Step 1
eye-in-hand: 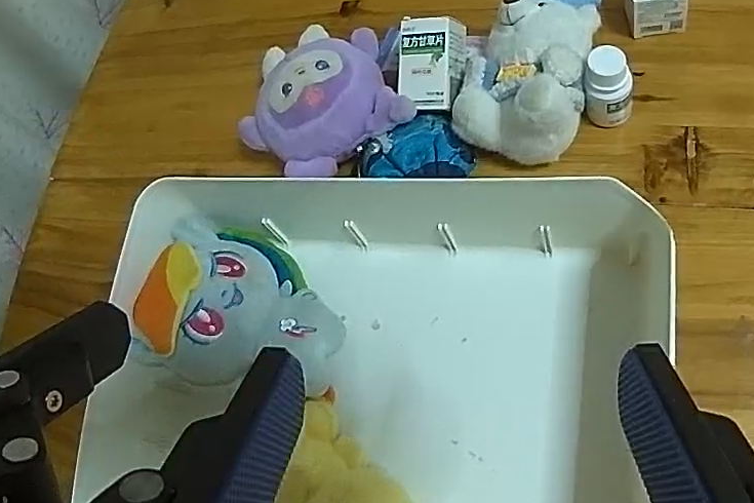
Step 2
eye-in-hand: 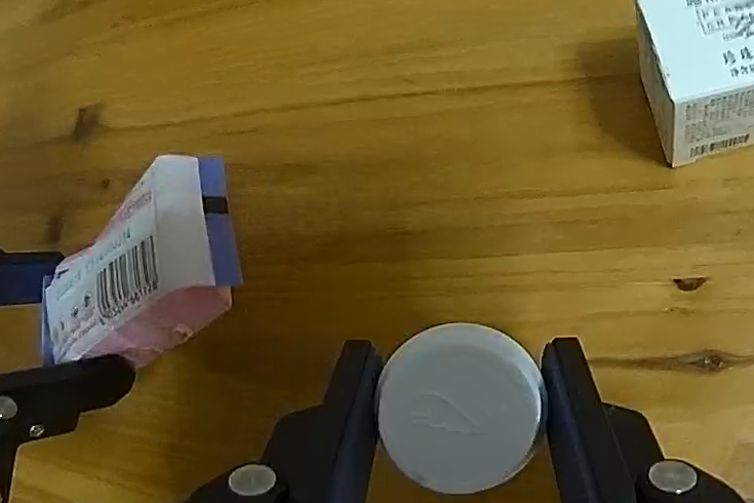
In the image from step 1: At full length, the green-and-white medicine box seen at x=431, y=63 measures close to 0.061 m.
